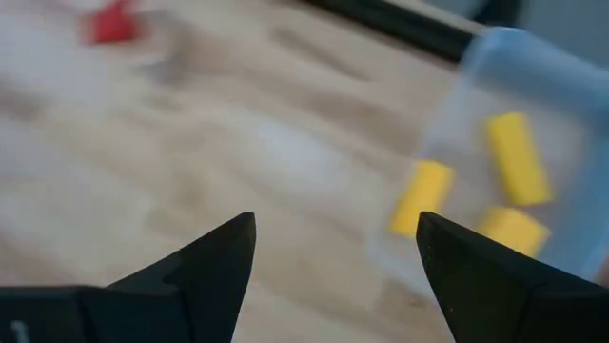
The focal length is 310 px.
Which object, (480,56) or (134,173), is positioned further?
(134,173)

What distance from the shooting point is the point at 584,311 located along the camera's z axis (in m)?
0.05

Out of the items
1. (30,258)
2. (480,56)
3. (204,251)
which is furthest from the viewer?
(30,258)

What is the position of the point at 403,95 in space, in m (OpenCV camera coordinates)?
(0.086, -0.071, 0.275)

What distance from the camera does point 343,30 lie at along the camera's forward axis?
0.944ft

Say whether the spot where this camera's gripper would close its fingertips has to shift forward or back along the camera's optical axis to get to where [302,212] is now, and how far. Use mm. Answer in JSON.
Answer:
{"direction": "forward", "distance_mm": 159}

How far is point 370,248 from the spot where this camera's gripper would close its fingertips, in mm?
162

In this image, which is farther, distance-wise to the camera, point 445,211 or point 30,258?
point 30,258

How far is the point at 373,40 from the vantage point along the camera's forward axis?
28.4 cm

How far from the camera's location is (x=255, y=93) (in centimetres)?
28.6

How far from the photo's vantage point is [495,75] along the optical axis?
0.858 feet

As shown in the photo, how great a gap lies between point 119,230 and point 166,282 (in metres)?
0.26

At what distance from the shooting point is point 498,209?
9.31 inches

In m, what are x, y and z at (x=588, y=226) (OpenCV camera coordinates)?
(0.192, 0.035, 0.208)

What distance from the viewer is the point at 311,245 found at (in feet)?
0.87

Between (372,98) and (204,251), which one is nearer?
(204,251)

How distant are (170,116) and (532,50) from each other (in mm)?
297

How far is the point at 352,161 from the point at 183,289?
22.4 cm

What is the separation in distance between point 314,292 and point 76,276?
216mm

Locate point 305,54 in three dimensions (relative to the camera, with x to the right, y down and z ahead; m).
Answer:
(-0.001, -0.112, 0.287)

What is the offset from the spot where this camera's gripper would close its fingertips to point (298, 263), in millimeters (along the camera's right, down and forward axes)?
(-18, 57, 154)

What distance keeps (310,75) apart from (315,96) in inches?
0.82

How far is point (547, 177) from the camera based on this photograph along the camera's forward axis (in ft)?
0.83

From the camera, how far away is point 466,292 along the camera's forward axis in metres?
0.08

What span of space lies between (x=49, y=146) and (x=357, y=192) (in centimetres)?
29.7

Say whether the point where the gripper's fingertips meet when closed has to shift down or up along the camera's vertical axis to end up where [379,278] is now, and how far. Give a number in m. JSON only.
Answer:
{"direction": "down", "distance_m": 0.068}

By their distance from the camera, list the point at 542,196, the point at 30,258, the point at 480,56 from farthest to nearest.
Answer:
1. the point at 30,258
2. the point at 542,196
3. the point at 480,56
